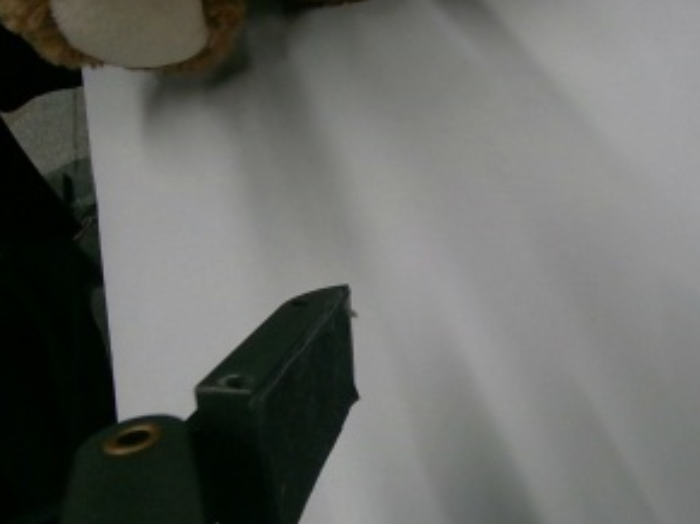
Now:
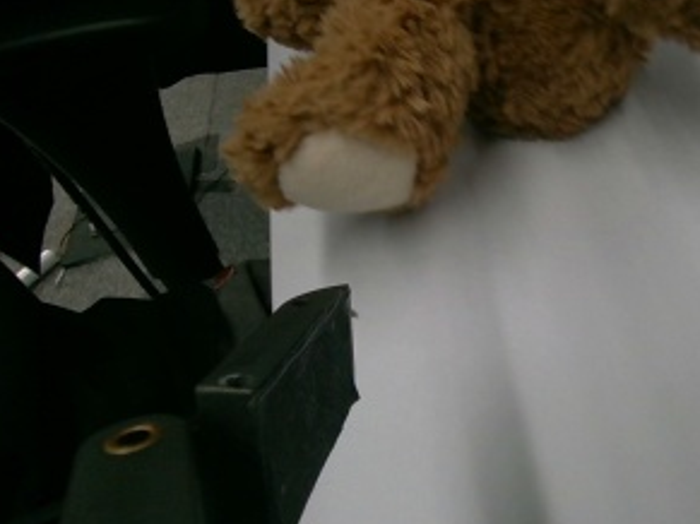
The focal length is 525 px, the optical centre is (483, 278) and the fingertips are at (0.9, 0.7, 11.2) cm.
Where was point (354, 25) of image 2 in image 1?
out of view
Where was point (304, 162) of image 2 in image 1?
out of view
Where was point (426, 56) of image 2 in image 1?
out of view
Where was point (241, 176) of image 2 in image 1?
[11, 17]
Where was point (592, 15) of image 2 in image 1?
out of view
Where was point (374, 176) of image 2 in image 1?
[157, 4]
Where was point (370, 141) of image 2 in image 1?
out of view
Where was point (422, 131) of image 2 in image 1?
out of view
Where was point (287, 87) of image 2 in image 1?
out of view
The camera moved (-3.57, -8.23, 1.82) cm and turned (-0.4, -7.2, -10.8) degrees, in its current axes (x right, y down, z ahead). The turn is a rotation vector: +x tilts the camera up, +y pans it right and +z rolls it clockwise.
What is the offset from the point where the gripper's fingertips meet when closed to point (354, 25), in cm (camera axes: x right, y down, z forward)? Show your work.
In image 1: out of view, so can't triangulate
Estimated depth ≈ 17.6 cm
Right of the camera = (x - centre x) * depth / focal length = (354 - 483) * 17.6 / 525 = -4.3 cm
Down from the camera = (y - centre y) * depth / focal length = (25 - 278) * 17.6 / 525 = -8.5 cm
From the fingertips = (right, down, depth) - fingertips = (-4.3, -8.5, 17.6) - (0.9, 0.7, 11.2) = (-5.2, -9.2, 6.4) cm
Would closing now pinch that exact spot? no
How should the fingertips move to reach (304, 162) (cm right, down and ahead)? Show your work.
In image 1: out of view, so can't triangulate
Estimated depth ≈ 17.1 cm
Right of the camera = (x - centre x) * depth / focal length = (304 - 483) * 17.1 / 525 = -5.8 cm
Down from the camera = (y - centre y) * depth / focal length = (162 - 278) * 17.1 / 525 = -3.8 cm
From the fingertips = (right, down, depth) - fingertips = (-5.8, -3.8, 17.1) - (0.9, 0.7, 11.2) = (-6.7, -4.5, 5.9) cm
Would closing now pinch that exact spot? no
